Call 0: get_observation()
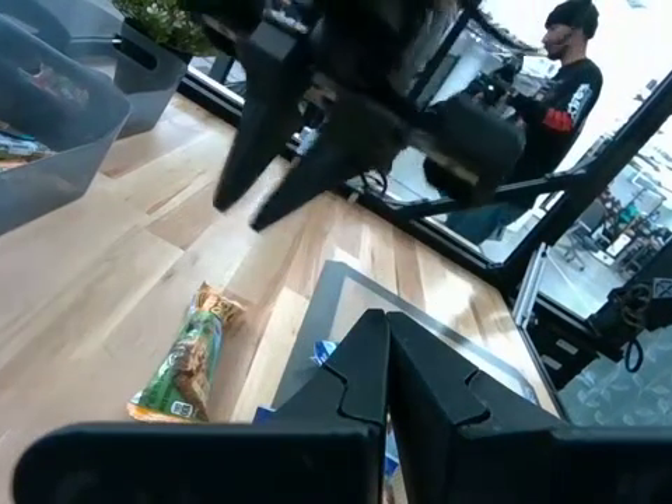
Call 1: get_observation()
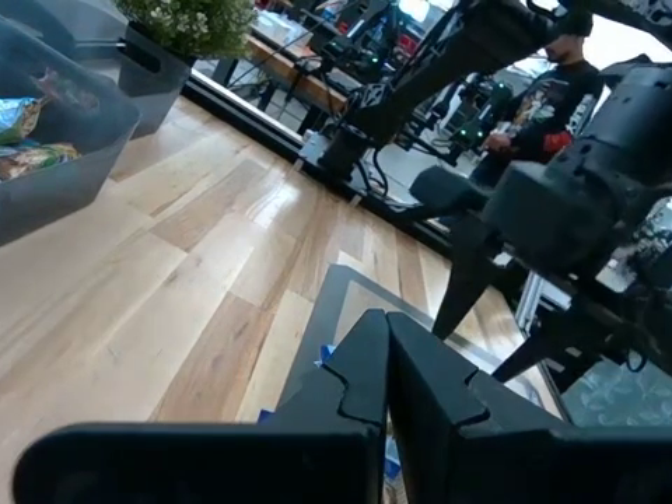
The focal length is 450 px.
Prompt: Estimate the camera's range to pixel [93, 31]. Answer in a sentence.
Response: Looking through the camera, pixel [93, 31] is about 55.8 cm away.

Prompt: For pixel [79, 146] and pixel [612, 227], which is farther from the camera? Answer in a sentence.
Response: As for pixel [79, 146] and pixel [612, 227], the farther away is pixel [79, 146].

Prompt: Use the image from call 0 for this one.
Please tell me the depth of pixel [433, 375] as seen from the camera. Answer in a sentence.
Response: Measured from the camera, pixel [433, 375] is 7.1 cm away.

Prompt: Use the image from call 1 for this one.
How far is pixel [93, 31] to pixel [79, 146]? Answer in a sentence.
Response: The straight-line distance between pixel [93, 31] and pixel [79, 146] is 25.6 cm.

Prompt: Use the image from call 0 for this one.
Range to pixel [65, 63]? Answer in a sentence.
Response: Pixel [65, 63] sits 36.6 cm from the camera.

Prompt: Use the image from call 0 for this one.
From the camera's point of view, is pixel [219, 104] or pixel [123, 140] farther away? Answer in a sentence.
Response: Of pixel [123, 140] and pixel [219, 104], the one farther from the camera is pixel [219, 104].

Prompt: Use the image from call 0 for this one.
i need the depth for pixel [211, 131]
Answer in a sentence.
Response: The estimated depth of pixel [211, 131] from the camera is 68.6 cm.

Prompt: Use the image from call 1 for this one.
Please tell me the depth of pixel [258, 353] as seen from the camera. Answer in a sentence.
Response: Pixel [258, 353] appears at a camera distance of 34.7 cm.

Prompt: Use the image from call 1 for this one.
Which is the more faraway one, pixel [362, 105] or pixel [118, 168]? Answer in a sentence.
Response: Of pixel [362, 105] and pixel [118, 168], the one with the larger depth is pixel [362, 105].

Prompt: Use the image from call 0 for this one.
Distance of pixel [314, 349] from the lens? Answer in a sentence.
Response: From the lens, pixel [314, 349] is about 38.3 cm away.

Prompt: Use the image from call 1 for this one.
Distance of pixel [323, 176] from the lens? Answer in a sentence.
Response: The distance from the camera to pixel [323, 176] comes out to 76.5 cm.

